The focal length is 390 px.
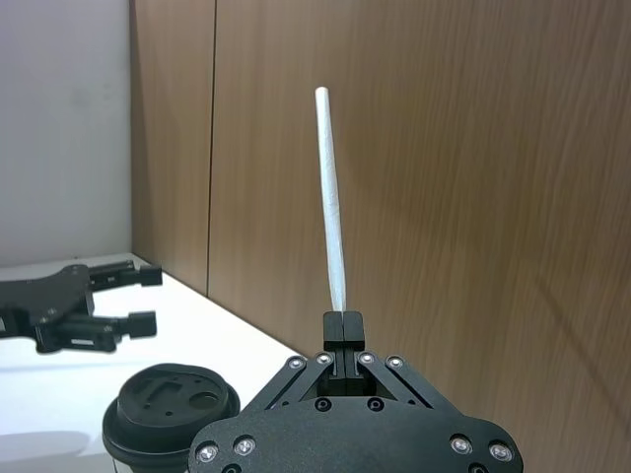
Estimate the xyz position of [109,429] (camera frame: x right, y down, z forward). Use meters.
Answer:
(-0.129, 0.122, 0.242)

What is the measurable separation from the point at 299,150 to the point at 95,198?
1.974 ft

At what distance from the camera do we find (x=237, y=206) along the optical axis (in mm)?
610

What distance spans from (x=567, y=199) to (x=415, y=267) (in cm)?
14.7

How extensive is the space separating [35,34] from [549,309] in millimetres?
952

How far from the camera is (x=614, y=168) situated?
0.268m

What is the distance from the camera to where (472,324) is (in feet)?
1.160

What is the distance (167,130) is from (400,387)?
748 mm

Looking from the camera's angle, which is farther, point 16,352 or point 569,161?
point 16,352

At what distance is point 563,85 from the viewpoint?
28.6 centimetres

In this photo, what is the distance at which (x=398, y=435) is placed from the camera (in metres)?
0.103

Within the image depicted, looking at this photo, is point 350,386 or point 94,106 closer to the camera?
point 350,386

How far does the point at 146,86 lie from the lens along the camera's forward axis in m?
0.804

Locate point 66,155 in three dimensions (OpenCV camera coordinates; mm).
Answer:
(-526, -170, 813)

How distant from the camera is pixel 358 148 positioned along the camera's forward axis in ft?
1.407

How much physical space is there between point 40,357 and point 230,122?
0.404 meters

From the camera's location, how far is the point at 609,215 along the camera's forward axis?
0.272m

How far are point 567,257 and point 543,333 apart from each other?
65mm

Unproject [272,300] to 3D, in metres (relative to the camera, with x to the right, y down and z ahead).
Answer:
(-0.063, 0.094, 0.566)

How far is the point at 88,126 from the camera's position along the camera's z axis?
82.7 cm

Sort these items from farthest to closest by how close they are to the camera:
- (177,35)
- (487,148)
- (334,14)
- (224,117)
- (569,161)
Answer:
(177,35)
(224,117)
(334,14)
(487,148)
(569,161)

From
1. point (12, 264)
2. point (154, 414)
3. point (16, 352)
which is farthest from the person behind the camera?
point (12, 264)

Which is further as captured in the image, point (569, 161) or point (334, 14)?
point (334, 14)
